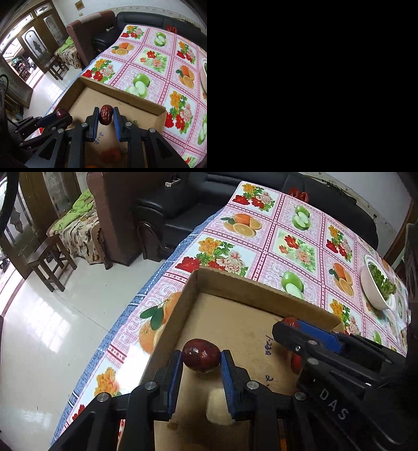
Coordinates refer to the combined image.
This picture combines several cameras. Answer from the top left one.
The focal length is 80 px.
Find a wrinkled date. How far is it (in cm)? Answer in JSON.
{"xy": [106, 114], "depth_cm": 10.9}
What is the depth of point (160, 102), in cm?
14.2
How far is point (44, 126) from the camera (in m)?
0.10
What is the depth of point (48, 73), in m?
2.06
